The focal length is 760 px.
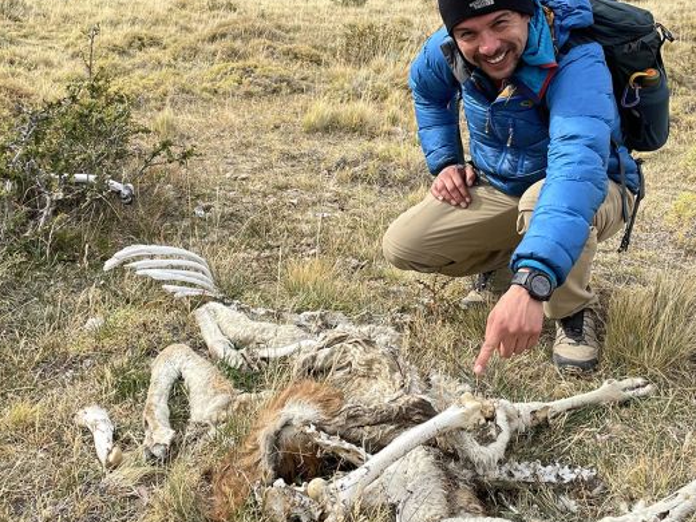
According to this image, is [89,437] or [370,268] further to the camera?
[370,268]

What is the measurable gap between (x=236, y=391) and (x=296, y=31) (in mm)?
9542

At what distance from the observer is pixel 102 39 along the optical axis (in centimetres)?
1063

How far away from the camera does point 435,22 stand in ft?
40.9

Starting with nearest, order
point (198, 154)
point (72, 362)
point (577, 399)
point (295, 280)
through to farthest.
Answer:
1. point (577, 399)
2. point (72, 362)
3. point (295, 280)
4. point (198, 154)

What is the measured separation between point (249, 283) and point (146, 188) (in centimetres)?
159

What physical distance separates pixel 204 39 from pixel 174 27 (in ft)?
3.90

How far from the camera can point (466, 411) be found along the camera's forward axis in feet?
7.69

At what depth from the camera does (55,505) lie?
2.64 m

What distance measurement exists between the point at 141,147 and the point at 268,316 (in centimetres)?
334

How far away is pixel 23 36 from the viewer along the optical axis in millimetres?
11008

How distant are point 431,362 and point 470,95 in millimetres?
1212

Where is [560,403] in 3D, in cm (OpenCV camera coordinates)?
(81, 54, 291)

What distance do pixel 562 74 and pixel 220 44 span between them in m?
8.35

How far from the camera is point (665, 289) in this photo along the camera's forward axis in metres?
3.78

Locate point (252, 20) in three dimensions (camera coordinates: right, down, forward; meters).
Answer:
(-1.51, -3.80, 11.83)

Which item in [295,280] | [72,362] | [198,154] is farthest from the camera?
[198,154]

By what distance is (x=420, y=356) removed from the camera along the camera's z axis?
11.6ft

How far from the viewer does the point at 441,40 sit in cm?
334

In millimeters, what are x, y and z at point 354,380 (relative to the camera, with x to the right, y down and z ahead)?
(24, 428, 2796)

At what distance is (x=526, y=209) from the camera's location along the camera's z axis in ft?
11.0

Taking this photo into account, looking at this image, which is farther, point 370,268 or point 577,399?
point 370,268

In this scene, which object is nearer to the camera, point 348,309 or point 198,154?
point 348,309
